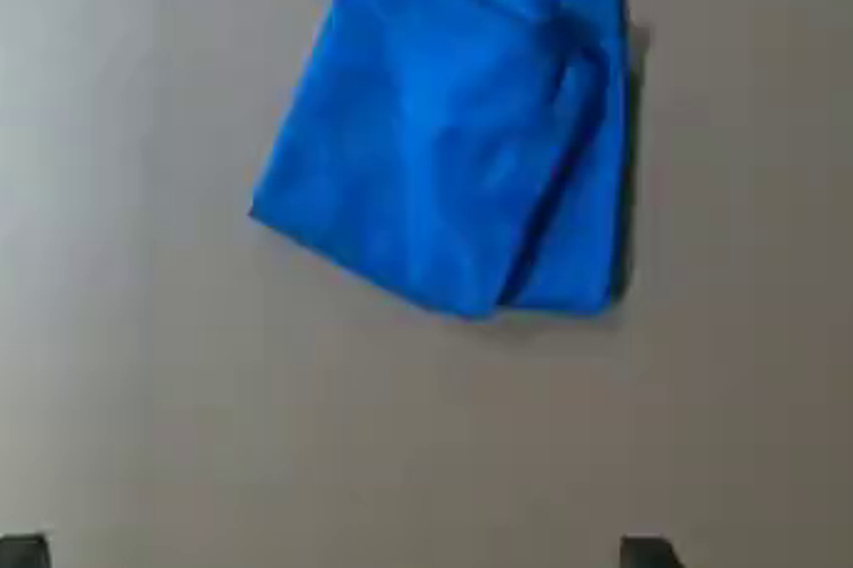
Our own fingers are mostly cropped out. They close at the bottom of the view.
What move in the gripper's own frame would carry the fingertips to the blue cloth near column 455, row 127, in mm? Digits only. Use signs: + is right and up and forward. +33, +60, +257
